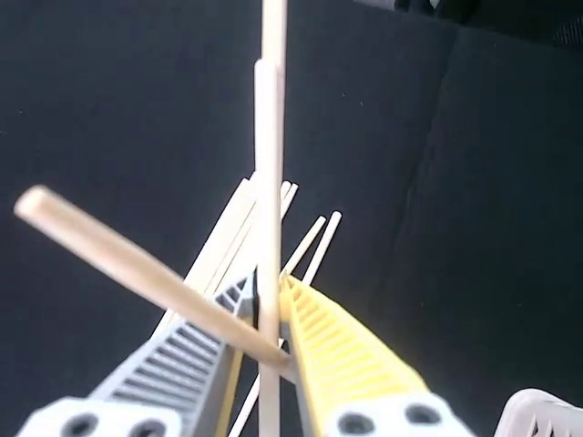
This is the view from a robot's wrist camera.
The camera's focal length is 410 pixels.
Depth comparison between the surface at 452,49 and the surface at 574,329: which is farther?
surface at 452,49
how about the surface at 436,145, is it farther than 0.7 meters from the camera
nope
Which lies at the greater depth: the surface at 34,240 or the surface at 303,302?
surface at 34,240
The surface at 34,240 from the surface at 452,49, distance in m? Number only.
0.330
